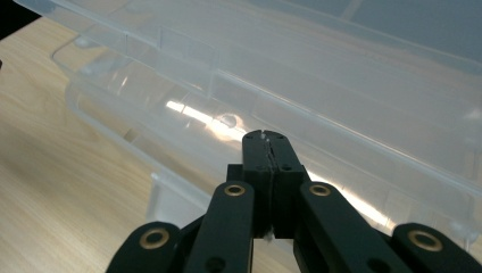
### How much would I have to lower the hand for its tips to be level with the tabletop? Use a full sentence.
The fingertips are 16.7 cm off the tabletop.

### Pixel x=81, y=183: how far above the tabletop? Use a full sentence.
Measured up from the tabletop, pixel x=81, y=183 is at 0.0 cm.

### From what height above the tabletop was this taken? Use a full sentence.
The lens's height over the tabletop is 26.6 cm.

